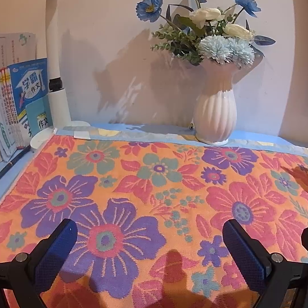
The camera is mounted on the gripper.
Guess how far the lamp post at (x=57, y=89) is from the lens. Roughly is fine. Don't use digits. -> Thirty-five centimetres.
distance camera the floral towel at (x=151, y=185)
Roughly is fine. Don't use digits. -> Twenty-three centimetres.
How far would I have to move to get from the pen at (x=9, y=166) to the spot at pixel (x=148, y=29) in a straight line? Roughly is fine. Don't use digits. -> Forty-three centimetres.
